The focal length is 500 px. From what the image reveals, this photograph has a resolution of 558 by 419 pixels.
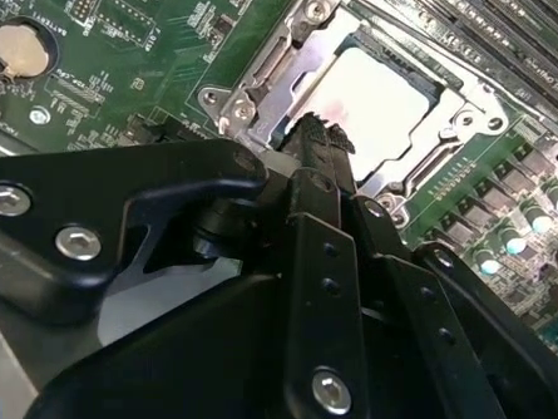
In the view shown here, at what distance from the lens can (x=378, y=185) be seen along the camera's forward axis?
19.8 centimetres

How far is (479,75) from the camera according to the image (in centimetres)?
17.7

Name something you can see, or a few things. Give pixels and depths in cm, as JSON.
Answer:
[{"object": "cpu cover", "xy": [302, 28], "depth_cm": 16.7}]

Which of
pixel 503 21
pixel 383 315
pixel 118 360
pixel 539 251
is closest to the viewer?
pixel 118 360

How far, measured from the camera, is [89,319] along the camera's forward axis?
2.86 inches

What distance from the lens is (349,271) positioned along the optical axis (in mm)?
90

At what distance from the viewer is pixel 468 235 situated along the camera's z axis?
0.211 m

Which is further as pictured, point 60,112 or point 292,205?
point 60,112

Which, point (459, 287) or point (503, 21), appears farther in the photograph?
point (503, 21)

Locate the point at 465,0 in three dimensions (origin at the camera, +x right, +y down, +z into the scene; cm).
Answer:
(6.3, -7.0, 16.2)

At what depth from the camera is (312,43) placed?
167 millimetres

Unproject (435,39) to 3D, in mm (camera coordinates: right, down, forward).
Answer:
(55, -60, 170)

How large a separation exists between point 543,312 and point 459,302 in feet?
0.534

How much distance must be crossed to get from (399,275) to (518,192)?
0.127 m

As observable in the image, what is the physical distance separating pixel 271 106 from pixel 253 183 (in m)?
0.079

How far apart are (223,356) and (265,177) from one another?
0.165ft

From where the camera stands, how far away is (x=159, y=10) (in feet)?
0.559

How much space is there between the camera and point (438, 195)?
0.679ft
